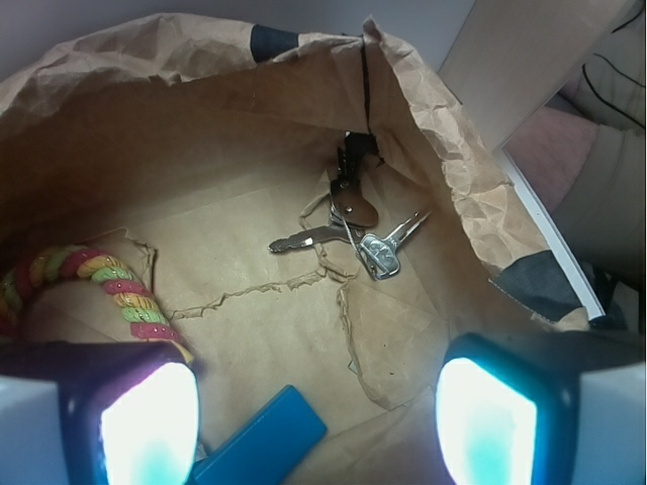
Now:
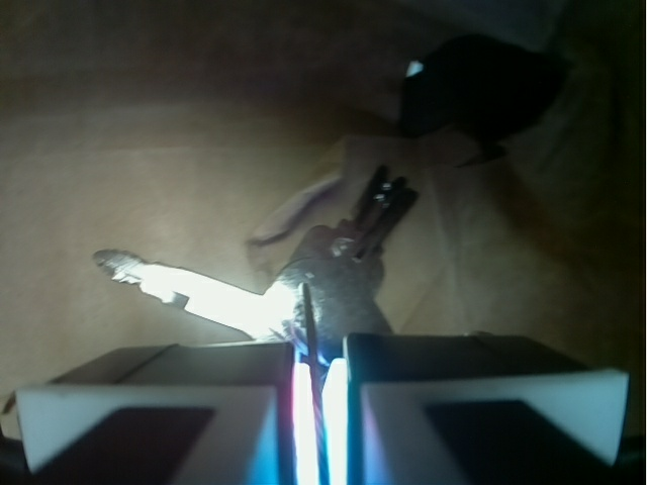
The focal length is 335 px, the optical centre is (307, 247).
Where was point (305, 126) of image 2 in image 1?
[309, 168]
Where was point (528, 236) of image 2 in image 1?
[409, 188]
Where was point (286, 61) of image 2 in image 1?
[295, 144]
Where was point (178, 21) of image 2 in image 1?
[252, 141]
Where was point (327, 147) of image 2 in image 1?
[320, 174]
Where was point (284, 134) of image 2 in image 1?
[301, 173]
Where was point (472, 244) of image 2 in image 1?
[390, 197]
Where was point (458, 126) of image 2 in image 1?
[370, 152]
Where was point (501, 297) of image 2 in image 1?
[408, 216]
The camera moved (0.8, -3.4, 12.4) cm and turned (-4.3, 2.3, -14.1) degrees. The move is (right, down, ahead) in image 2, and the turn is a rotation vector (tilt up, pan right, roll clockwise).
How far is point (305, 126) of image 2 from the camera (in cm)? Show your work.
Same point in image 1: (309, 168)
Lens distortion: small
With the camera's turn undone = (309, 168) rotated by (4.3, -2.3, 14.1) degrees = (318, 143)
Shift in y = 143 − 126 = 17 px
Pixels from centre = 143 − 247 = -104 px
Depth = (focal length × move down − pixels from centre × move ahead) ÷ shift = (335 × (-3.4) − (-104) × 12.4) ÷ 17 = (-1139 − (-1289.6)) ÷ 17 = 150.6 ÷ 17 = 8.9 cm
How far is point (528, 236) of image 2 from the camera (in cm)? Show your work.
Same point in image 1: (409, 188)
Lens distortion: too large to triangulate
Depth by eye ≈ 8.3 cm
